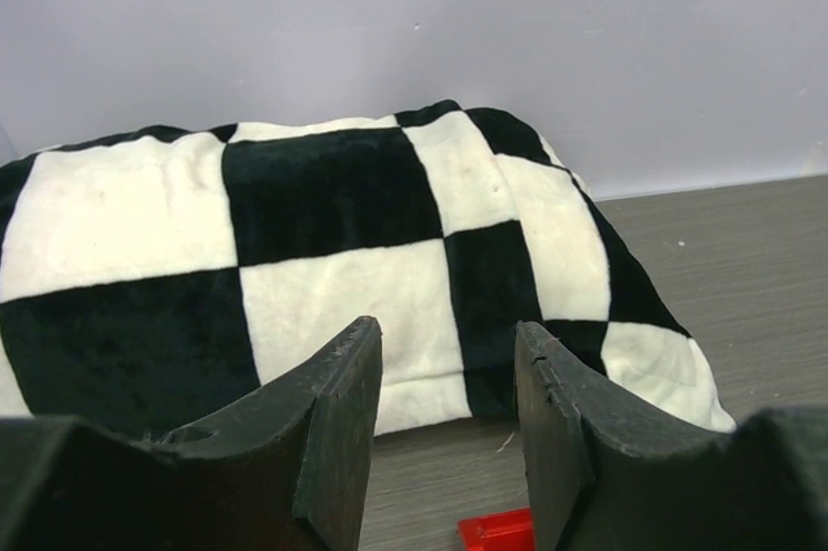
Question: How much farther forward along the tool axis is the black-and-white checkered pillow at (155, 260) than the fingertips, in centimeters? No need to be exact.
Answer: 16

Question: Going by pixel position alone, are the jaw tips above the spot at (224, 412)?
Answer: yes

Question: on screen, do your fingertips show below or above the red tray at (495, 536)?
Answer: above

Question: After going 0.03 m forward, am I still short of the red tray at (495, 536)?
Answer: no

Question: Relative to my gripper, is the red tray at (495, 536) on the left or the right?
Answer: right

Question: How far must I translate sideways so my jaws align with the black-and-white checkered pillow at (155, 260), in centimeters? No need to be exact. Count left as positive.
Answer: +20

